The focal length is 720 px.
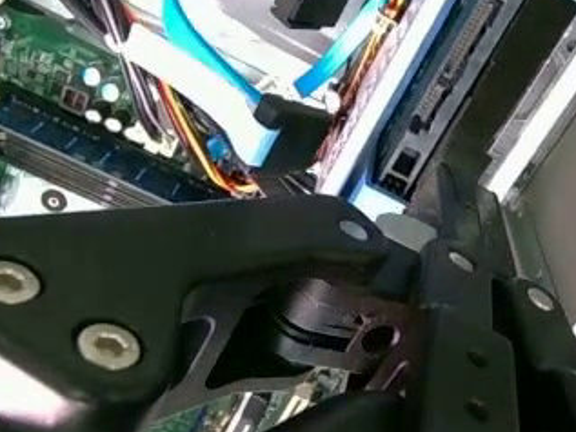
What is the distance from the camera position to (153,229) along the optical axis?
9.4cm

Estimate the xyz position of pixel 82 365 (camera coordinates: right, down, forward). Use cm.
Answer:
(-1.9, 1.4, 7.0)

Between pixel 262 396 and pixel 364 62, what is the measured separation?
0.157 meters

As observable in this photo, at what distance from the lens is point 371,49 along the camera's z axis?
25.3 centimetres

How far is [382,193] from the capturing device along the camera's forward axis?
19.1 cm

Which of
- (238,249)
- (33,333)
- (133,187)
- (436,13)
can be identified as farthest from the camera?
(133,187)

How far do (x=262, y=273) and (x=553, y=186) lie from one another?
24.4 cm

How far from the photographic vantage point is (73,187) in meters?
0.355

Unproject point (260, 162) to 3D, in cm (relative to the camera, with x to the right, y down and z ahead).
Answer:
(-0.5, -1.0, 13.3)

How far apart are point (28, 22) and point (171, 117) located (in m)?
0.097

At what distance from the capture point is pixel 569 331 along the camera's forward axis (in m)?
0.117

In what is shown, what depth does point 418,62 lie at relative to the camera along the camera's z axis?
188mm

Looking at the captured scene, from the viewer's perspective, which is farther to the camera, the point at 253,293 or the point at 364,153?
the point at 364,153

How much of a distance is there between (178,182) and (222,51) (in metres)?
0.063

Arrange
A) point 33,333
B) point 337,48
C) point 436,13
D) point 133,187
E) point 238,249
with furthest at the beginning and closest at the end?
point 133,187 > point 337,48 > point 436,13 > point 238,249 > point 33,333

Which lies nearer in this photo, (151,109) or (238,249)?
(238,249)

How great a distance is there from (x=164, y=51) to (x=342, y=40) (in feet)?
0.467

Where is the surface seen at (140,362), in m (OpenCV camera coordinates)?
(-0.014, 0.015, 0.074)

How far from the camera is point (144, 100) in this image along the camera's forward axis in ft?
0.929

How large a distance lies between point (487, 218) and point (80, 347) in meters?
0.096

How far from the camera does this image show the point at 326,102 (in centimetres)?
27.1

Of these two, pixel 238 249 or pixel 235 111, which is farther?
pixel 235 111

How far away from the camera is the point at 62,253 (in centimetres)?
8.3
